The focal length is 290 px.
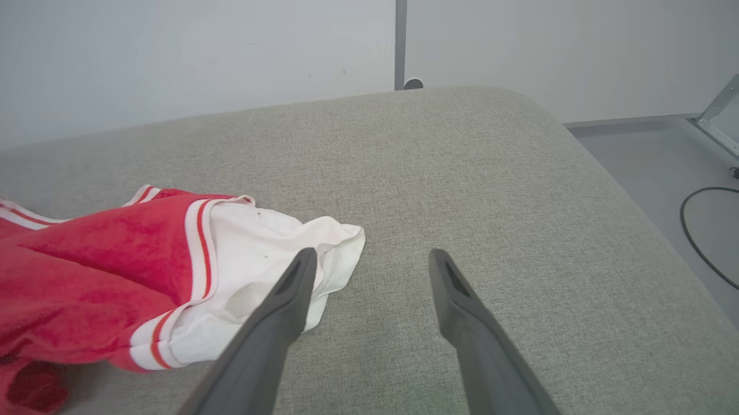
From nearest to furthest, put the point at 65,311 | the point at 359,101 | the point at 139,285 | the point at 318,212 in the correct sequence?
the point at 65,311
the point at 139,285
the point at 318,212
the point at 359,101

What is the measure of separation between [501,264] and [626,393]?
9.8 centimetres

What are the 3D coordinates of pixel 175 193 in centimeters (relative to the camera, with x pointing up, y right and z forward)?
(1.2, -16.0, 23.6)

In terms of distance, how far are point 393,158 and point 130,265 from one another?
22.8 centimetres

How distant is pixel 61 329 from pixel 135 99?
52.5 cm

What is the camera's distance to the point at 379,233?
227 mm

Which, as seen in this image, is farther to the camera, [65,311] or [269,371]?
[65,311]

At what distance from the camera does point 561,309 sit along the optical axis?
0.616 feet

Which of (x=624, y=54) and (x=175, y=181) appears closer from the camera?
(x=175, y=181)

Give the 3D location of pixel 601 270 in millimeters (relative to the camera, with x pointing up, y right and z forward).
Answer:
(-46, 172, 206)

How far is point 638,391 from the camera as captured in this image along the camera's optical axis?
0.155m

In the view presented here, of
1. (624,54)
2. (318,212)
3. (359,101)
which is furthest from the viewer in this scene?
(624,54)

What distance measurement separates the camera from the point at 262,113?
367mm

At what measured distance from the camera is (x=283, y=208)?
245 millimetres

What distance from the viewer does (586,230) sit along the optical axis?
0.228 m

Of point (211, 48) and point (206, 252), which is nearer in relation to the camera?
point (206, 252)

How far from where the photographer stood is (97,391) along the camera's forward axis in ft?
0.543

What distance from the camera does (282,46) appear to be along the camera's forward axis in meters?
0.485

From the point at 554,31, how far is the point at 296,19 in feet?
1.674

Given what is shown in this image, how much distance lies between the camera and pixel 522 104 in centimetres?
36.4

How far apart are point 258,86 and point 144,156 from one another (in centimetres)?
28.4

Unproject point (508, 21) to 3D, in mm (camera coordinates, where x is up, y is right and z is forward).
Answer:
(363, 272, 543)

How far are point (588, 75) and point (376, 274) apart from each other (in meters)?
0.767
